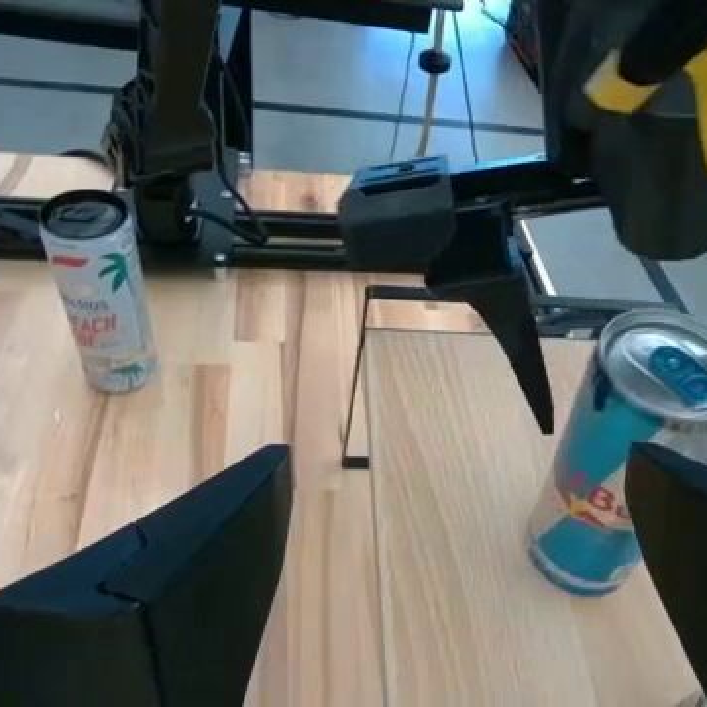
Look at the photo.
Q1. After turning the printed photo 180 degrees, which side of the white can near (87, 218) is the blue-and-silver can near (668, 381) on, left or right?
[1] right
[2] left
A1. 2

Q2. If this photo were flipped top-to-bottom, which side of the white can near (87, 218) would the blue-and-silver can near (668, 381) be on: left or right?
[1] left
[2] right
A2. 2

Q3. Which of the blue-and-silver can near (668, 381) or the white can near (87, 218) sits with a smaller gap to the image's lower border?
[1] the blue-and-silver can
[2] the white can
A3. 1

